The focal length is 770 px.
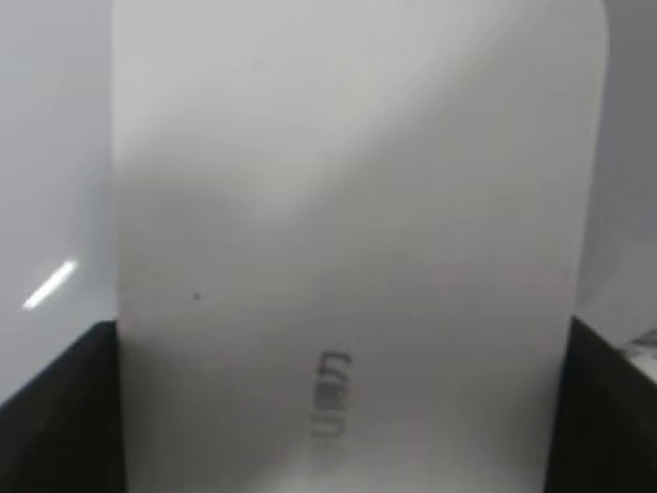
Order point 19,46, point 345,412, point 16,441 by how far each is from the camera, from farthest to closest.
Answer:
point 19,46 > point 345,412 > point 16,441

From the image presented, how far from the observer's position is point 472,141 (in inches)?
3.72

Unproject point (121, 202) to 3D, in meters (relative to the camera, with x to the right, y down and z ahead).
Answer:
(-0.027, -0.006, 0.101)

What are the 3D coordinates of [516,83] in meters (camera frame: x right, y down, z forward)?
(0.023, -0.020, 0.092)

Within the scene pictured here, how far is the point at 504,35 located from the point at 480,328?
37 millimetres

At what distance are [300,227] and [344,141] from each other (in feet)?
0.041

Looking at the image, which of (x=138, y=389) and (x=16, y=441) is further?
(x=138, y=389)

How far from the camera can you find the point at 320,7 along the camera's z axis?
0.092 m

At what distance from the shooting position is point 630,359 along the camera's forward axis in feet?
0.458

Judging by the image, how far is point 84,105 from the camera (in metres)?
0.136

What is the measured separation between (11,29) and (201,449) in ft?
0.258

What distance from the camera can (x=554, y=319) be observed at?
0.329 feet

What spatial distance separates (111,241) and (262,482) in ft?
0.189

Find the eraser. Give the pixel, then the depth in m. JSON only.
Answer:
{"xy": [352, 221], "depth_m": 0.098}

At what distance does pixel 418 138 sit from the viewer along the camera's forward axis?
0.311ft

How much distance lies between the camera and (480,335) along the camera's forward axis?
0.101m

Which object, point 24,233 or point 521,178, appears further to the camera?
point 24,233

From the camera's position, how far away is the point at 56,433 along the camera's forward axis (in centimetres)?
8.7
